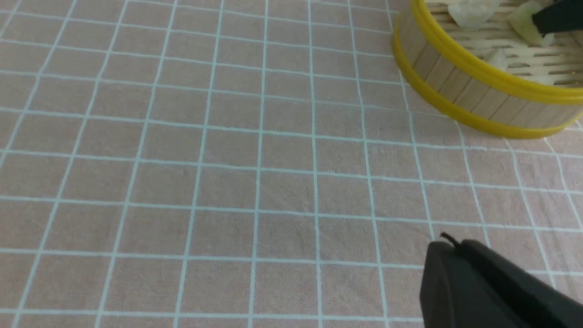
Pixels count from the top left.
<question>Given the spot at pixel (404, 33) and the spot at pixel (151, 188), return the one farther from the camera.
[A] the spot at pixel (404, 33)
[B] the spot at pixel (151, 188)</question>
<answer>[A] the spot at pixel (404, 33)</answer>
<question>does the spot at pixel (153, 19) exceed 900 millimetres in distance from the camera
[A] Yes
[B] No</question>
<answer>[B] No</answer>
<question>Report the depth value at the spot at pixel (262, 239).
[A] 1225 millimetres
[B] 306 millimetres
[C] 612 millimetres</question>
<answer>[B] 306 millimetres</answer>
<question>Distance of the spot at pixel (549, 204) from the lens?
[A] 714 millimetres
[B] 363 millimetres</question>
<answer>[B] 363 millimetres</answer>
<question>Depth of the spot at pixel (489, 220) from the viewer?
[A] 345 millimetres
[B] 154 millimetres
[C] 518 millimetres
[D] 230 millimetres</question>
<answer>[A] 345 millimetres</answer>
